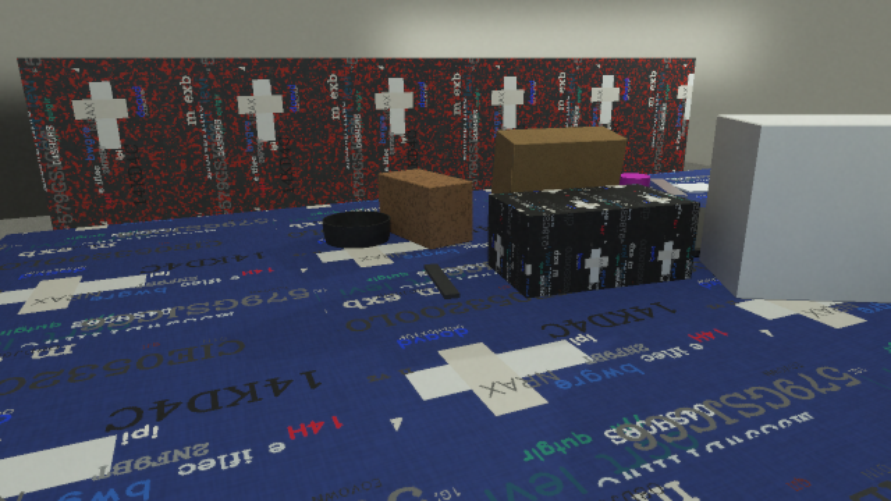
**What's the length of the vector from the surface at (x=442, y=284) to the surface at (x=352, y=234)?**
4.9 in

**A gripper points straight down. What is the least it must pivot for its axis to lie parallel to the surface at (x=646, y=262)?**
0 deg

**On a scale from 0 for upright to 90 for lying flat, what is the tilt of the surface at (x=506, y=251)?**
0 deg

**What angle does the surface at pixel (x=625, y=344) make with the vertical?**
90 deg

